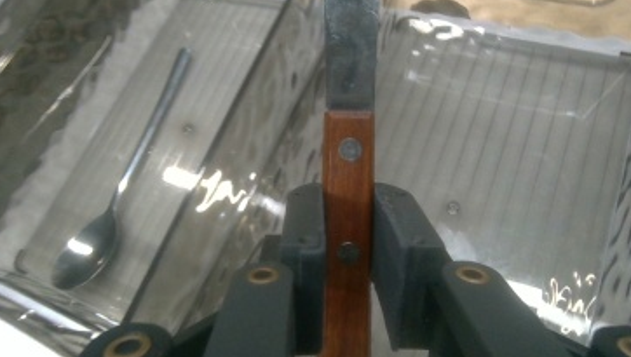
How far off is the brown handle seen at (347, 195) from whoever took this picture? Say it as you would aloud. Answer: nine centimetres
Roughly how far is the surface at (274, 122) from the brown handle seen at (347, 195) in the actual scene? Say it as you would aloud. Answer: thirteen centimetres
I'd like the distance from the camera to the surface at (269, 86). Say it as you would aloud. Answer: nineteen centimetres
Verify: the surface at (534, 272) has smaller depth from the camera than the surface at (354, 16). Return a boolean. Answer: false
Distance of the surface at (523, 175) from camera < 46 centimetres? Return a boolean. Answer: true
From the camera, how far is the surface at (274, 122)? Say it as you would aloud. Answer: twenty-one centimetres
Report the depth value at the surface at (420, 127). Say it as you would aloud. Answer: twenty-three centimetres
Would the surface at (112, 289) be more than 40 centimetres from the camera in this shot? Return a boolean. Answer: false
